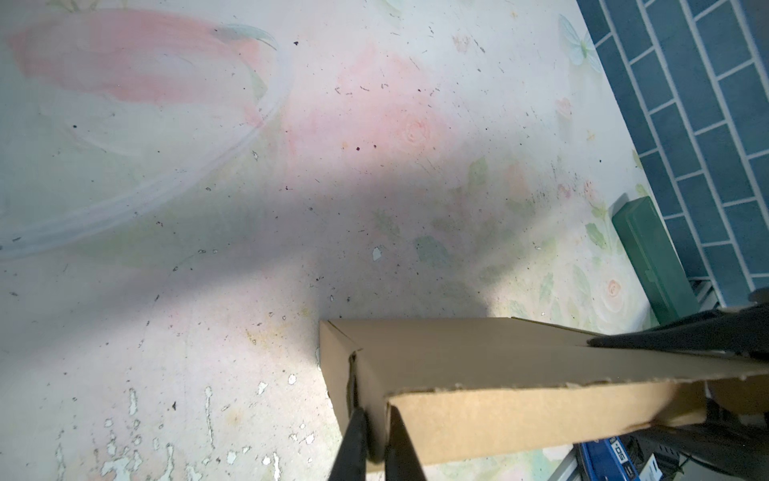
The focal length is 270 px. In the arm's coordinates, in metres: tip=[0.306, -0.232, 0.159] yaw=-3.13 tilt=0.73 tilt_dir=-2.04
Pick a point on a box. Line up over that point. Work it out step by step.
Box: pixel (492, 386)
Spot straight below the gripper: (371, 419)
Offset right in the picture ≈ 0.038 m
Offset up in the picture ≈ 0.010 m
Picture right, in the arm's axes = (cos(yaw), sin(yaw)) = (cos(-3.13), sin(-3.13)) = (-1.000, -0.012)
Picture up, in the arm's axes = (-sin(yaw), cos(yaw)) = (0.012, -1.000)
Move = offset right * picture right + offset up * picture up = 0.038 * (-1.000, -0.012) + 0.010 * (0.012, -1.000) = (-0.038, -0.010) m
Goal = tip + move = (0.306, -0.232) + (-0.038, -0.010) = (0.268, -0.242) m
Length of the move = sqrt((-0.038)^2 + (-0.010)^2) = 0.039 m
Already lined up (within 0.02 m)? 0.039 >= 0.02, so no
